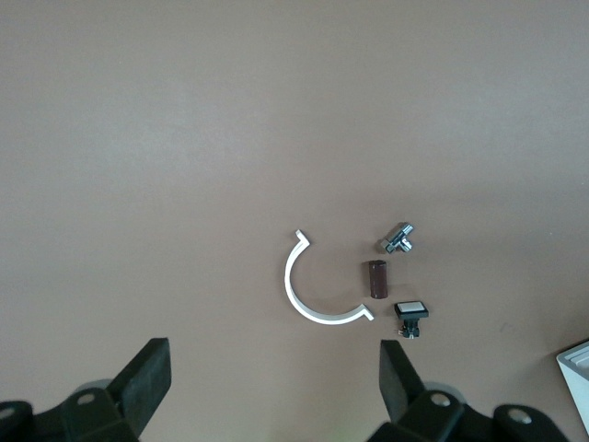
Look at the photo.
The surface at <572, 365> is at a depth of 613 millimetres.
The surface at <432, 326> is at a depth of 640 millimetres.
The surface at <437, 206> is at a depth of 603 millimetres.
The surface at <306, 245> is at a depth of 598 millimetres.
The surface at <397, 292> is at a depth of 629 millimetres.
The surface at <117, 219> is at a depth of 605 millimetres.
